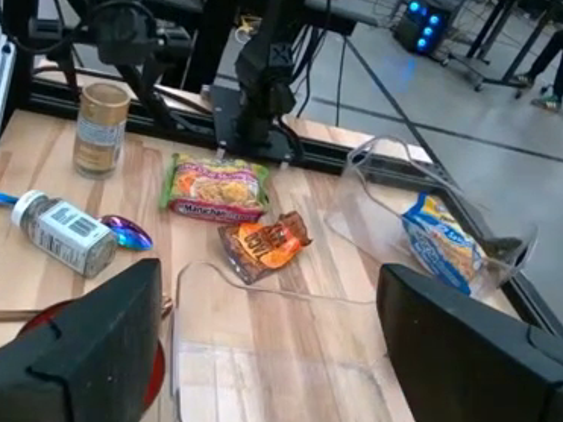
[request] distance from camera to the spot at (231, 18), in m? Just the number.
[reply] 1.128
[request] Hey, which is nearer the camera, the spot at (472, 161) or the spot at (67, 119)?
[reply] spot at (67, 119)
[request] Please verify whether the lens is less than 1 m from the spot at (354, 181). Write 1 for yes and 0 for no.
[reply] 1
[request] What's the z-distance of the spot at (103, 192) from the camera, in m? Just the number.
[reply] 0.606
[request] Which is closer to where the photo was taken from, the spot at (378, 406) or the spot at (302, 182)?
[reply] spot at (378, 406)
